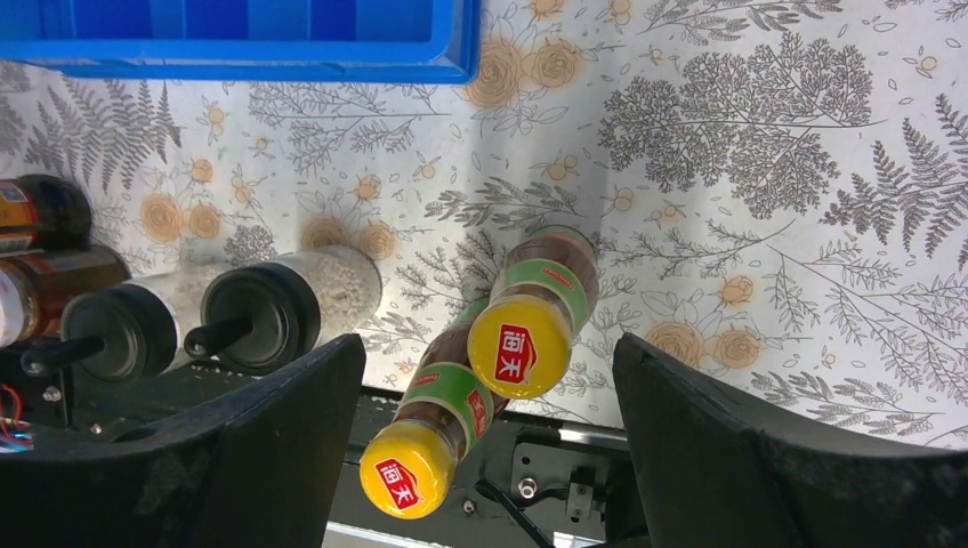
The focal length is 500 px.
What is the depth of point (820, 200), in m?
0.299
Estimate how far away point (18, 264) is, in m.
0.345
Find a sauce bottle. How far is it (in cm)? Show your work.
Position in the image: (449, 410)
Endpoints: (408, 388), (481, 436)
Apparent size = sqrt((481 - 408)**2 + (436 - 388)**2) = 87 px
Real size ~ 3.8 cm
Distance = focal length * real size / apparent size = 500 * 3.8 / 87 = 21.8 cm
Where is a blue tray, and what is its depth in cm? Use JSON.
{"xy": [102, 51], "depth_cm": 28.3}
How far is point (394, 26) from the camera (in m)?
0.328
